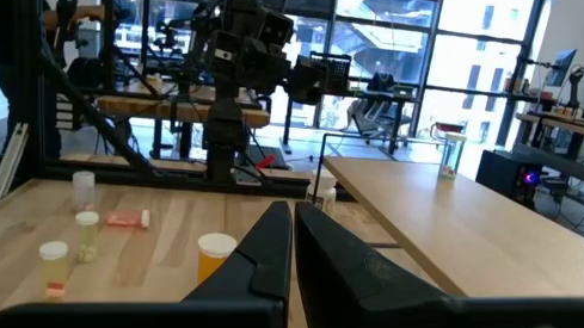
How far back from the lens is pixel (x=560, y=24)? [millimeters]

About 4164 mm.

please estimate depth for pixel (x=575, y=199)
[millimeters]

About 3347 mm.

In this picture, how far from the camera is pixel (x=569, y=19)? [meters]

About 4.125 m.

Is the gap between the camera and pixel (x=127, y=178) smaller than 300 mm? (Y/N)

N.

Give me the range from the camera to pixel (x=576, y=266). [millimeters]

About 326 mm.

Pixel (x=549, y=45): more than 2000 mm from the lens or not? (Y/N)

Y.

